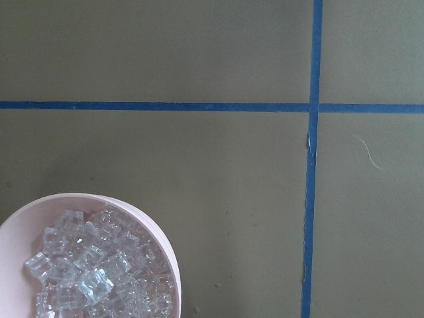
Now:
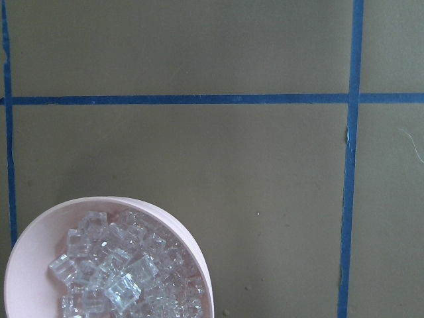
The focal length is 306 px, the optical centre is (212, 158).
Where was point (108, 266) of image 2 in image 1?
[83, 262]
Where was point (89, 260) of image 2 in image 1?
[65, 257]
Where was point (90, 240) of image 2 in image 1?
[66, 238]
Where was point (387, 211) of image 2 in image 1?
[345, 211]
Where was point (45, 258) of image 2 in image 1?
[21, 256]
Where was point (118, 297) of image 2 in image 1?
[91, 291]
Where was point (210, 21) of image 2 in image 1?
[185, 35]
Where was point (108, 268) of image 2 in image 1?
[82, 264]
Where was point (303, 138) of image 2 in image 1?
[269, 143]
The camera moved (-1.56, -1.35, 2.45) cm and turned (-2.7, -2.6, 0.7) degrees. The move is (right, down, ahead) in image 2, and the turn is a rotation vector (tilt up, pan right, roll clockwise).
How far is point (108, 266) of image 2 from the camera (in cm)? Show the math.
In image 1: (83, 262)
Lens distortion: small
Without the rotation = (83, 262) rotated by (2.7, 2.6, -0.7) degrees = (102, 246)
Parallax in y = 246 - 266 = -20 px
Pixels from centre = 246 - 158 = 88 px
Depth = (focal length × move down - pixels from centre × move ahead) / parallax = (306 × (-1.35) - 88 × 2.45) / (-20) = (-413.1 - 215.6) / (-20) = -628.7 / (-20) = 31.4 cm
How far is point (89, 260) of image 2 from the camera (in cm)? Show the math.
In image 1: (65, 257)
Lens distortion: small
Without the rotation = (65, 257) rotated by (2.7, 2.6, -0.7) degrees = (85, 241)
Parallax in y = 241 - 260 = -19 px
Pixels from centre = 241 - 158 = 83 px
Depth = (focal length × move down - pixels from centre × move ahead) / parallax = (306 × (-1.35) - 83 × 2.45) / (-19) = (-413.1 - 203.35) / (-19) = -616.45 / (-19) = 32.4 cm
